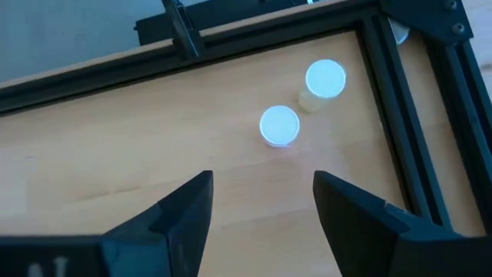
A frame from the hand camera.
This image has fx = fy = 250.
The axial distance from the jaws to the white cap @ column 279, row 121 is 2.5 inches.
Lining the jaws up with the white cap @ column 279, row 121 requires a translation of 0.5 inches right and 0.3 inches up.
